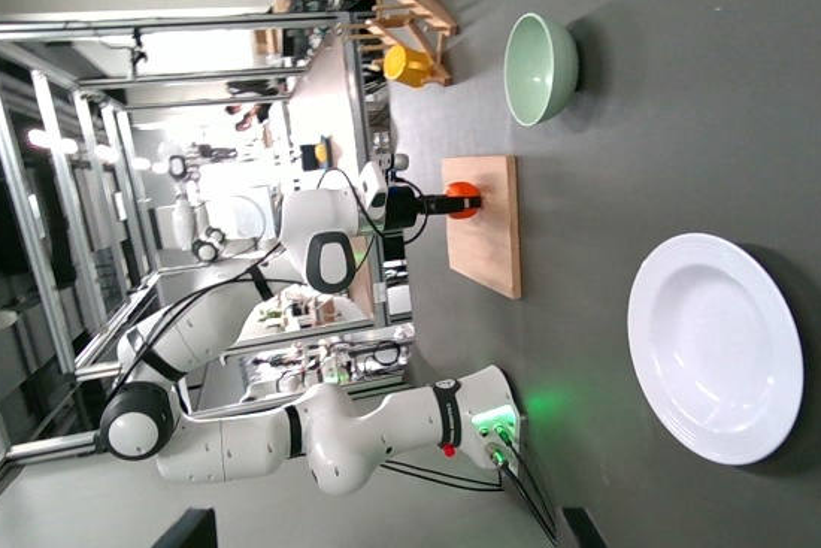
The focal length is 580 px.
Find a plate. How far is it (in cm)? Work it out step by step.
Pixel: (715, 348)
Edges: (679, 237), (754, 462)
Size in pixels = sqrt((754 - 679)^2 + (462 - 237)^2) = 237 px
True size: about 21.4 cm
Distance = focal length * true size / size in pixels = 580 * 21.4 / 237 = 52.4 cm
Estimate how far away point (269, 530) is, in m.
1.109
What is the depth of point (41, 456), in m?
1.528
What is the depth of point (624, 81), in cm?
63.8
